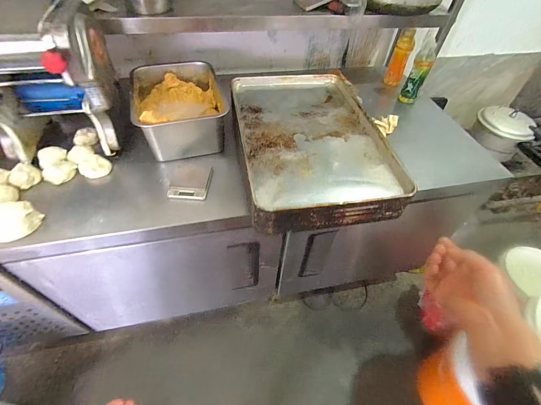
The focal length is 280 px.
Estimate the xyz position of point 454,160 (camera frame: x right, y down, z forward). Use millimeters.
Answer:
(657, -151, 1008)

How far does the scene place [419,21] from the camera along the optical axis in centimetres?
107.5

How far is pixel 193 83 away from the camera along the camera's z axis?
3.311 ft

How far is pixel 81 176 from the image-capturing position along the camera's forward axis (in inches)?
31.76

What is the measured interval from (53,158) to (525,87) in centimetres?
243.4

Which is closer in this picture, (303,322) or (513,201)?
(303,322)

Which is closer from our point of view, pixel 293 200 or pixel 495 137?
pixel 293 200

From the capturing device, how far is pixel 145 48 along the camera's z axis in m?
1.155

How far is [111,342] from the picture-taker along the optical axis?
1.209 metres

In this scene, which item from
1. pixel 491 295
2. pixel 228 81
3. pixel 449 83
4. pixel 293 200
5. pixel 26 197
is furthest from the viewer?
pixel 449 83

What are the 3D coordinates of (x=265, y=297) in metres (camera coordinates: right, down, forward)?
(-0.024, 0.475, 1.415)

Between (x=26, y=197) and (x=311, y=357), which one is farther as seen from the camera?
(x=311, y=357)

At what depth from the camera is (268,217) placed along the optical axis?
2.092ft

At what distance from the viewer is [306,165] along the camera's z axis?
2.466 feet

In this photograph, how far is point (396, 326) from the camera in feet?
4.557

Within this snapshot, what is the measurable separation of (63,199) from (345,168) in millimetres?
786

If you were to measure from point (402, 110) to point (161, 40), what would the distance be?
104.7 centimetres

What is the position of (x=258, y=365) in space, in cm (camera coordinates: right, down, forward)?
(-5.4, 75.8, 131.1)

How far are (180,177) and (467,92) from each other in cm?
176.8

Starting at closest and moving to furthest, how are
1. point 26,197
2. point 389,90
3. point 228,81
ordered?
point 26,197
point 228,81
point 389,90

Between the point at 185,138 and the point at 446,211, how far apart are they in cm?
115.9

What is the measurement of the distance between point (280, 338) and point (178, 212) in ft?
2.611

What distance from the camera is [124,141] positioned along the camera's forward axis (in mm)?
881
